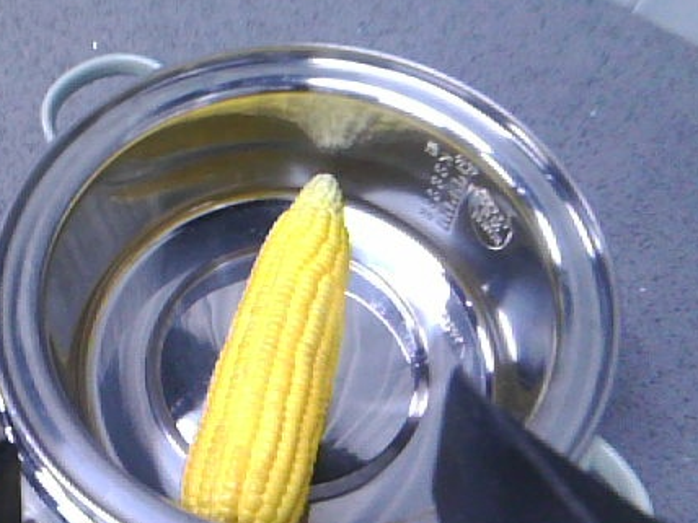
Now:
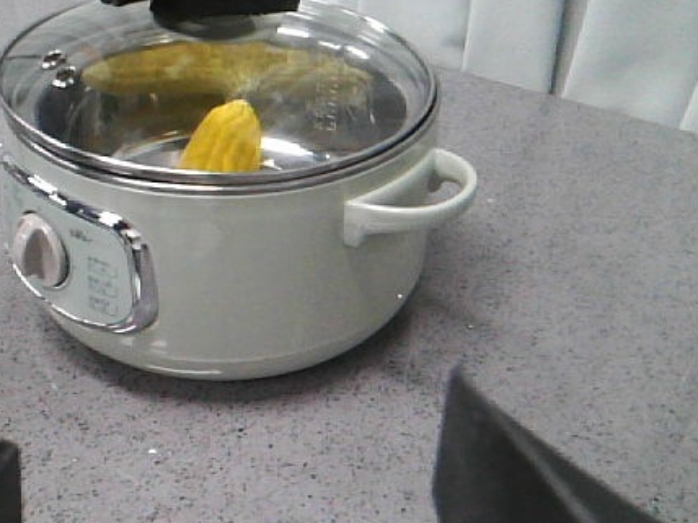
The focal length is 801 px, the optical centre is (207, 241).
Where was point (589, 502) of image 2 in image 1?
on the gripper
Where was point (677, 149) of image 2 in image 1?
out of view
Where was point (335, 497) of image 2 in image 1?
out of view
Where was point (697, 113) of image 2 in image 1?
out of view
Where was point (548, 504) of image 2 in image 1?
on the gripper
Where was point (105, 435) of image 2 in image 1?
out of view
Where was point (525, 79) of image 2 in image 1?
out of view
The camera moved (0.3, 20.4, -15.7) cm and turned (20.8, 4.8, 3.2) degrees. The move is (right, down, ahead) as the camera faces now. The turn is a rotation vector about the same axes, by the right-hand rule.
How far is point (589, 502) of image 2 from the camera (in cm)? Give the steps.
Match in image 1: it moves with the camera, so can't triangulate
Estimated depth: about 8.3 cm
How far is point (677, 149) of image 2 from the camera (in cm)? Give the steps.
Match in image 1: out of view, so can't triangulate
Estimated depth: about 64.2 cm
